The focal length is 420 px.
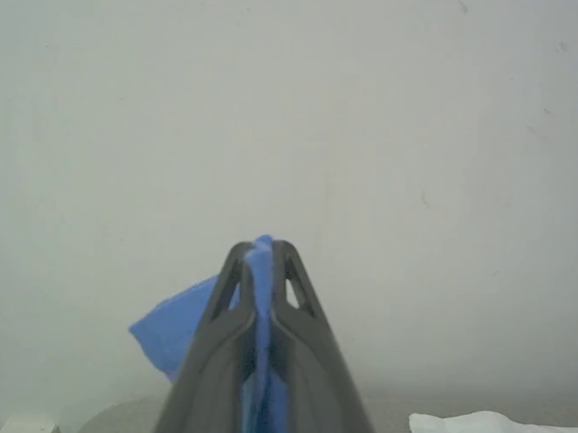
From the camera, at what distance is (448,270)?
585mm

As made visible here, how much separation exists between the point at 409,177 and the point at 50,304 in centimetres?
52.7

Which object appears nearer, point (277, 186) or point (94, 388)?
point (277, 186)

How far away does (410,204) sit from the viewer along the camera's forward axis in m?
0.543

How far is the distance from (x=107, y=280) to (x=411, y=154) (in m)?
0.437

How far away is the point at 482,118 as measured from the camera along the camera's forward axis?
0.499 meters

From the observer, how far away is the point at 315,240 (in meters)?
0.560

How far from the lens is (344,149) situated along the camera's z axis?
51.0cm

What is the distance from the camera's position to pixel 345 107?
1.607ft

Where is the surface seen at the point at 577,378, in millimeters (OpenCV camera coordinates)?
(471, 265, 678)

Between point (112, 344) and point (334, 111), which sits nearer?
point (334, 111)

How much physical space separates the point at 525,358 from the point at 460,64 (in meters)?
0.471

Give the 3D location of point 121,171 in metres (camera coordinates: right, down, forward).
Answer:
(-0.205, -0.055, 0.512)

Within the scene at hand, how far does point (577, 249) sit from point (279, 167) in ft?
1.395

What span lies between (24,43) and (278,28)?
27.8 centimetres

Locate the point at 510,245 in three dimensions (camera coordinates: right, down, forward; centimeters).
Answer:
(29.9, 3.9, 57.1)

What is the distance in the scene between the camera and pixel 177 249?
56.0cm

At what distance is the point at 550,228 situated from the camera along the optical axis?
0.563 metres

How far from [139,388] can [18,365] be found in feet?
0.628

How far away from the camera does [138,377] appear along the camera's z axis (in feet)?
2.141

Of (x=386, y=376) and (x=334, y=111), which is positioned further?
(x=386, y=376)
